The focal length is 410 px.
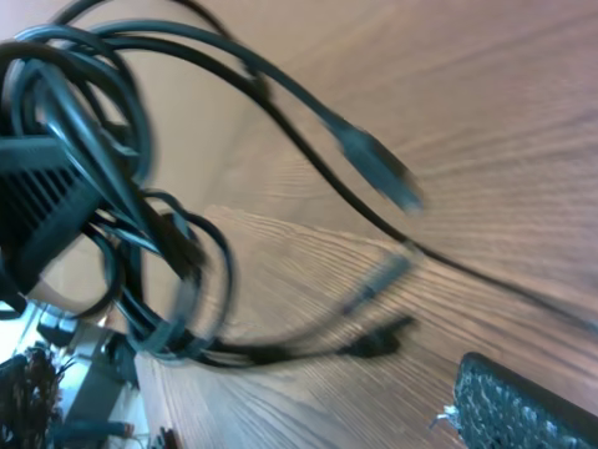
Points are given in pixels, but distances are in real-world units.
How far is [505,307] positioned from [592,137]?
0.12 meters

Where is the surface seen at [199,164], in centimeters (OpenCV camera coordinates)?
(-25.0, -15.1, 99.6)

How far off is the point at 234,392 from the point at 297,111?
493 mm

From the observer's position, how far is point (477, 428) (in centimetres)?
9.0

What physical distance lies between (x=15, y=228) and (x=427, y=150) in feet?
1.19

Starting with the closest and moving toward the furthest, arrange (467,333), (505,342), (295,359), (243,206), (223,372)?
(505,342) → (467,333) → (295,359) → (223,372) → (243,206)

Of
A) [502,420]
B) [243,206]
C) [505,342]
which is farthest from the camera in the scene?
[243,206]

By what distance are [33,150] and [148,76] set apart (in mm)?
895

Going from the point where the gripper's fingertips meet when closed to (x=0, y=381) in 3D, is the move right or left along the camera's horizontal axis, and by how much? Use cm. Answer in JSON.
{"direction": "left", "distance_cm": 4.6}

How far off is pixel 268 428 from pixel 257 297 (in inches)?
7.32

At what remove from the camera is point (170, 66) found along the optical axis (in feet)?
3.09

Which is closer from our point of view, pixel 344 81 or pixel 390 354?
pixel 390 354

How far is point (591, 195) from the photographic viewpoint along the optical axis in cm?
26.8

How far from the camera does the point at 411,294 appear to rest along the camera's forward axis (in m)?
0.35

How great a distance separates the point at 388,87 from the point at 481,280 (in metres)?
0.31

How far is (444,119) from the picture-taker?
1.348 feet

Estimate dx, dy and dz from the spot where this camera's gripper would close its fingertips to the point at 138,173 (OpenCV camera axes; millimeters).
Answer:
(-46, -52, 40)

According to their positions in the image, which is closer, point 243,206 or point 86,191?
point 86,191

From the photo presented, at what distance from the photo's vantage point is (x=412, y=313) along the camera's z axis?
0.34 metres

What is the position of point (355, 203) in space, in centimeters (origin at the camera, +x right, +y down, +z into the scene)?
(6.3, -2.4, 47.2)

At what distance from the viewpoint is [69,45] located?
0.12m

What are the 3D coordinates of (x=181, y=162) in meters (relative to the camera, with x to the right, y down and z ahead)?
(-0.291, -0.152, 0.975)

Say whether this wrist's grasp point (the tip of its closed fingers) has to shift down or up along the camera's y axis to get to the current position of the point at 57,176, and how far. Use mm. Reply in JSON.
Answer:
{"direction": "up", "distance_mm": 51}

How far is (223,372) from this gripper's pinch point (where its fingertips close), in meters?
0.50

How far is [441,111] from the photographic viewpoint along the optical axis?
1.376 ft

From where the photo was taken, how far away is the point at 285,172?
0.68 metres
